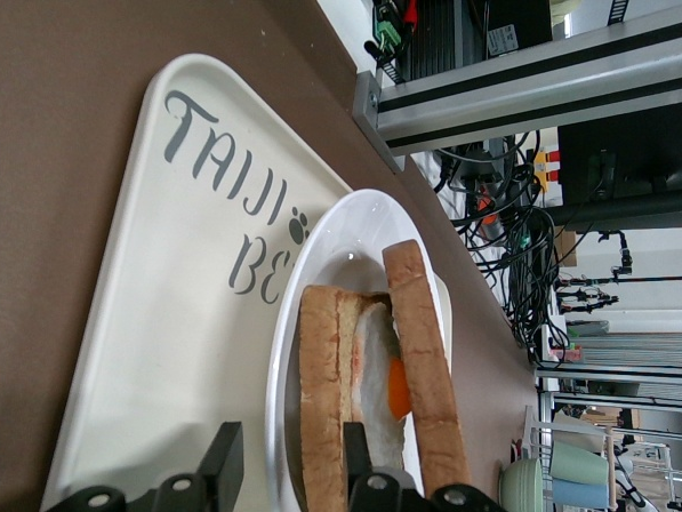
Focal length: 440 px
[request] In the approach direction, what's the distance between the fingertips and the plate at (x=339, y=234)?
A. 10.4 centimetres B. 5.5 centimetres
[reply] B
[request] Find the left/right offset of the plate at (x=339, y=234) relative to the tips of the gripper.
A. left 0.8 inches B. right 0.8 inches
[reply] B
